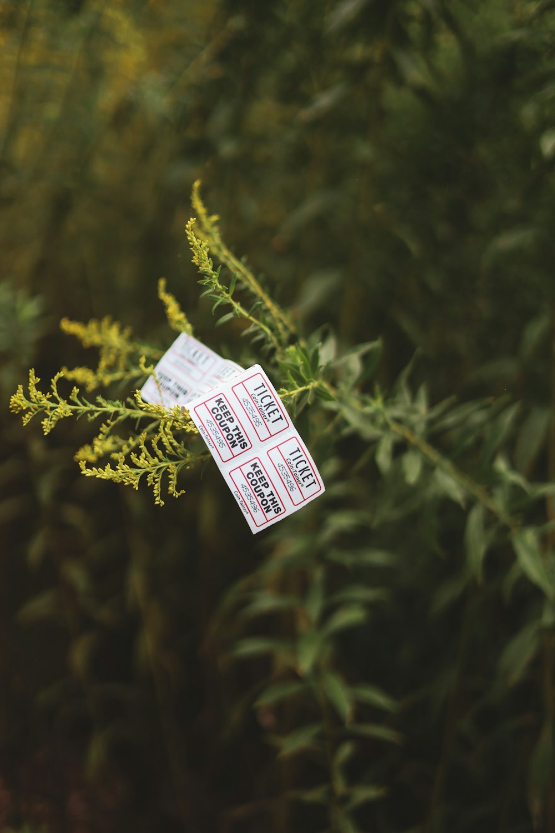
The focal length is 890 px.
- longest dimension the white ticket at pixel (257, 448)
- 9.7 cm
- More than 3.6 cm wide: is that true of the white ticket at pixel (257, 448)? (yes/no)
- yes
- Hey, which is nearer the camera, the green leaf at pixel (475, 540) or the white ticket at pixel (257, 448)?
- the white ticket
